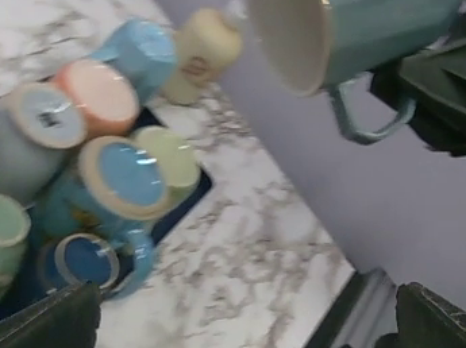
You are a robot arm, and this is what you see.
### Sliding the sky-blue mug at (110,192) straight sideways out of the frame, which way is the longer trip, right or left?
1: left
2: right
2

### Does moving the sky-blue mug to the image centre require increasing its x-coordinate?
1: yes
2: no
1

